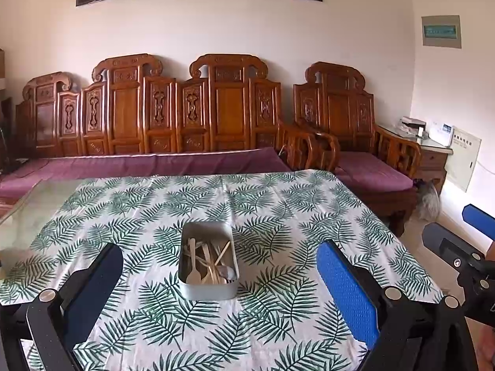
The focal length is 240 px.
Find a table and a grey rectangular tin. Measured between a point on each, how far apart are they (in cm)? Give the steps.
Table: at (259, 360), depth ≈ 32.0 cm
Grey rectangular tin: at (208, 292), depth ≈ 43.3 cm
Offset across the image ≈ 12.4 cm
Depth offset = 43.3 − 32.0 = 11.3 cm
Total distance = √(offset across the image² + depth offset²) = √(12.4² + 11.3²) = 16.8 cm
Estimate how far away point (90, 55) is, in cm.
140.8
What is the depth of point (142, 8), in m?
1.32
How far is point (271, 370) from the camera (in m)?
0.30
